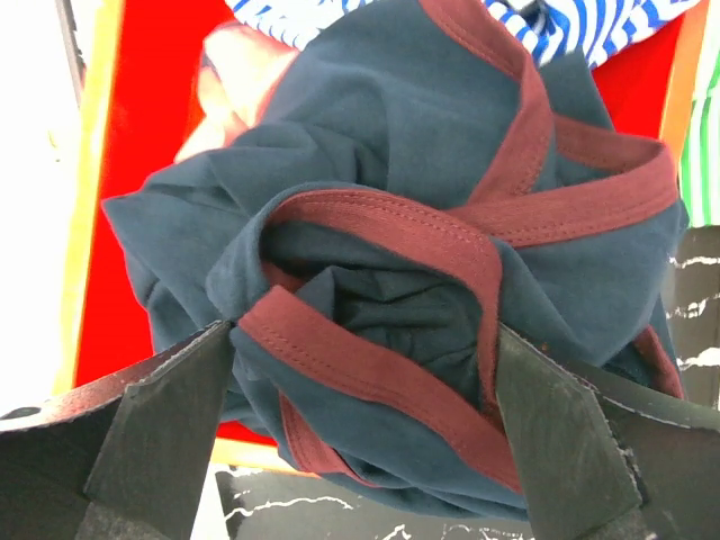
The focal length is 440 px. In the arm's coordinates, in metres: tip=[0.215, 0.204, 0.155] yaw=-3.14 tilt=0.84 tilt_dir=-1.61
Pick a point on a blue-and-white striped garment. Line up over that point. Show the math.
Blue-and-white striped garment: at (601, 27)
Spot straight below the gripper: (359, 332)
Gap right in the picture ≈ 0.102 m
Gap up in the picture ≈ 0.120 m
Picture right, in the arm's axes = (cos(yaw), sin(yaw)) = (cos(-3.14), sin(-3.14)) = (-1.000, -0.002)
Picture up, in the arm's axes = (-sin(yaw), cos(yaw)) = (0.002, -1.000)
Move = gap right × picture right + gap up × picture up = 0.102 × (-1.000, -0.002) + 0.120 × (0.002, -1.000) = (-0.102, -0.120) m
Goal = tip + move = (0.215, 0.204) + (-0.102, -0.120) = (0.113, 0.084) m
Distance to move = √((-0.102)² + (-0.120)²) = 0.157 m
Lined up before the move (within 0.02 m)? 0.157 ≥ 0.02, so no
